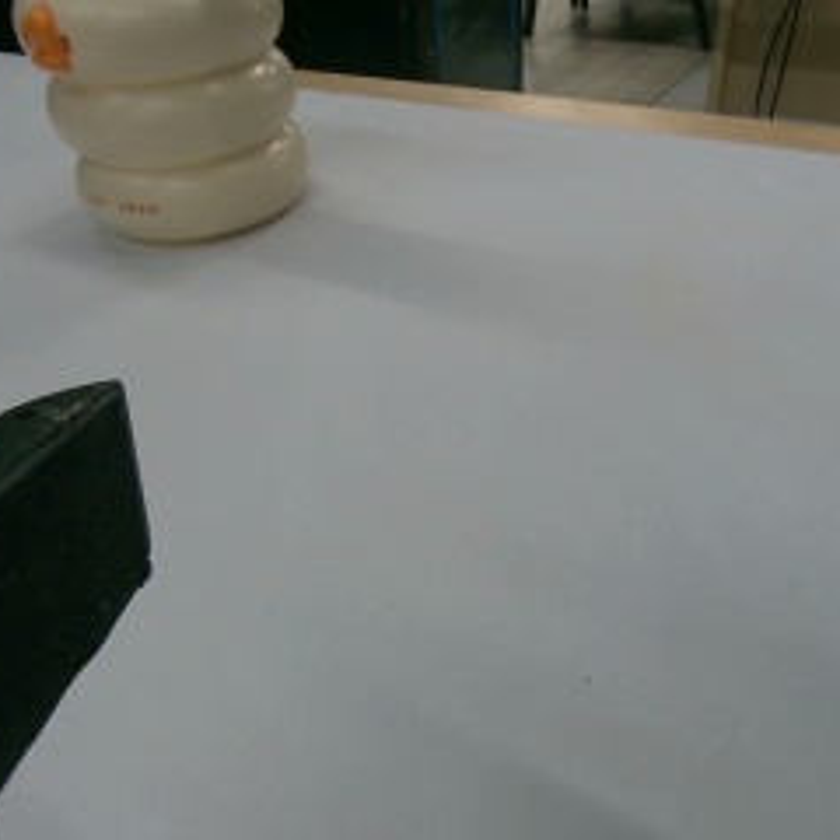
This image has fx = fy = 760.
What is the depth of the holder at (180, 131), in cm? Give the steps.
True size ≈ 9.5 cm
Opposite edges: (50, 120), (292, 120)
Apparent size = 292 - 50 = 242 px
Depth = focal length * true size / apparent size = 760 * 9.5 / 242 = 29.8 cm
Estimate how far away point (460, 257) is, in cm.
30.6
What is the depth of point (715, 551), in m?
0.18
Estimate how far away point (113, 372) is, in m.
0.26
